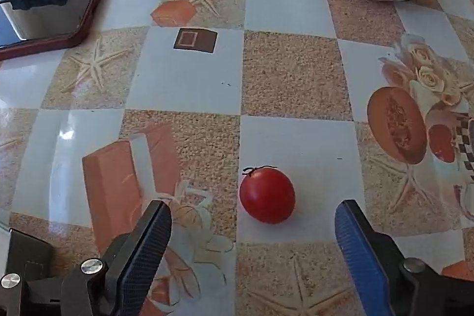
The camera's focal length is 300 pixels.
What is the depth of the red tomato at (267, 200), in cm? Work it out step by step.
Real span ≈ 2.4 cm
Edge pixels: (267, 166), (267, 223)
Span in the image = 223 - 166 = 57 px
Depth = focal length · real span / span in the image = 300 · 2.4 / 57 = 12.6 cm
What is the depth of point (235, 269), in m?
0.122
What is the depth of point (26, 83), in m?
0.160
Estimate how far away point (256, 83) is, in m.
0.169
